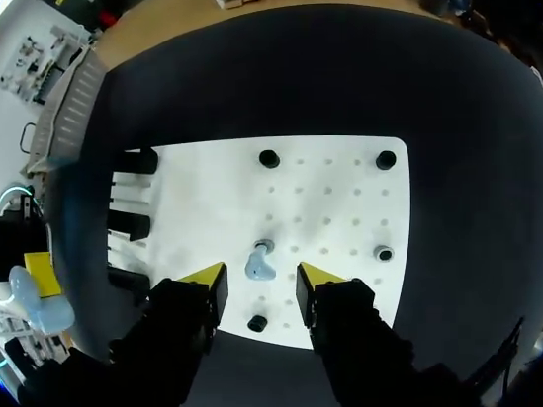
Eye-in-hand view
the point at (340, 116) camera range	0.143 m
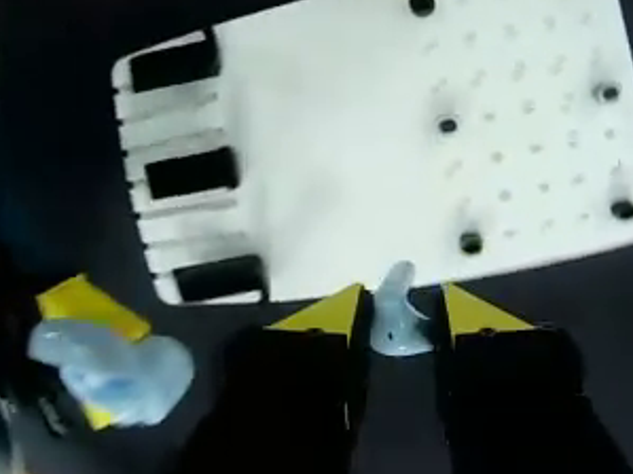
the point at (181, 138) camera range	0.255 m
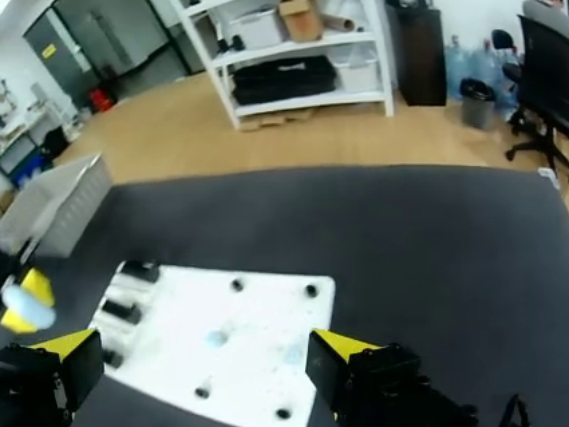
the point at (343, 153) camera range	1.605 m
